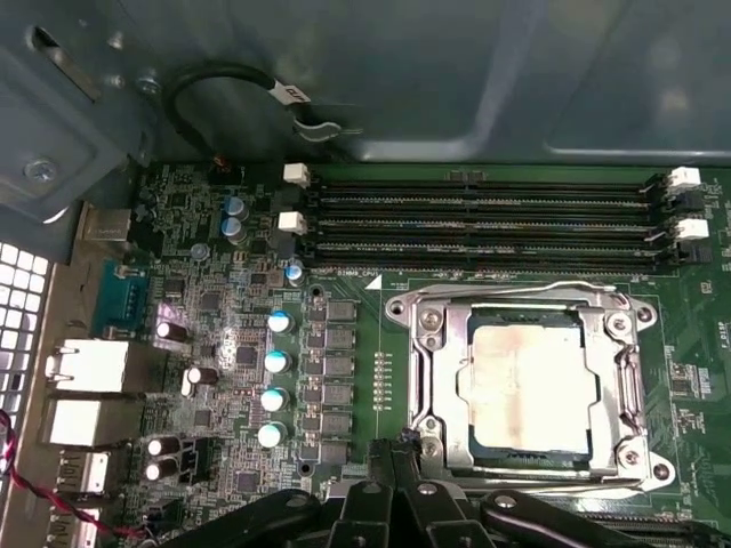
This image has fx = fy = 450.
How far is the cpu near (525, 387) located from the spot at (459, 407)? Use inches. ~1.0 in
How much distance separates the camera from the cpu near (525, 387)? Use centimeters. ~16.2 cm
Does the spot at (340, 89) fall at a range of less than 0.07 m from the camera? no
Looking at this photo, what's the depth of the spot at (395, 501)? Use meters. ~0.113 m
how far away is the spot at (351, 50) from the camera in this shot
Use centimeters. ~13.7 cm
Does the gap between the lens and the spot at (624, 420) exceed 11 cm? yes
